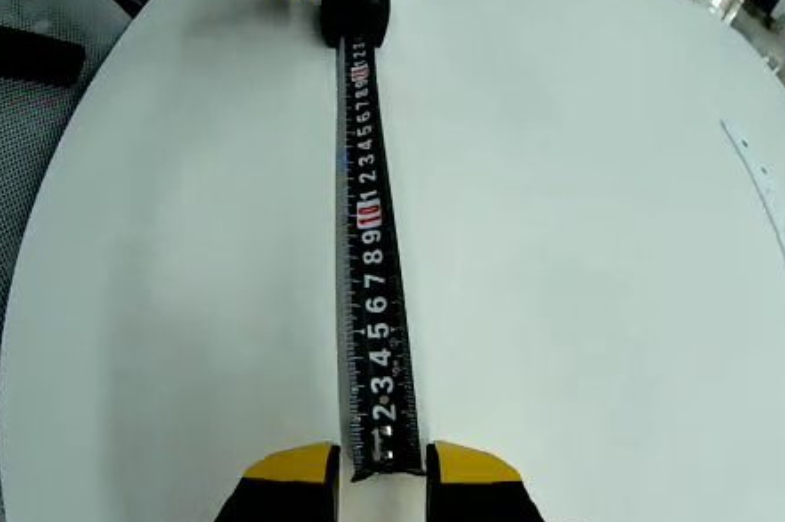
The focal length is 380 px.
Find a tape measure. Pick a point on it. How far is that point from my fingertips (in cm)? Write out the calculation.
Where the fingertips would meet: at (394, 431), depth ≈ 12.5 cm
Tape measure: at (384, 437), depth ≈ 11.7 cm
Ahead = object depth - fingertip depth = 11.7 - 12.5 = -0.8 cm
Right of the fingertips ≈ -0.4 cm
Down from the fingertips ≈ -0.2 cm
Total distance = √(ahead² + right² + down²) = √((-0.8)² + (-0.4)² + (-0.2)²) = 0.9 cm
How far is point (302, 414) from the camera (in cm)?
13.2
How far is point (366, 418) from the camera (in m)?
0.12
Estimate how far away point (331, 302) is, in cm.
15.0
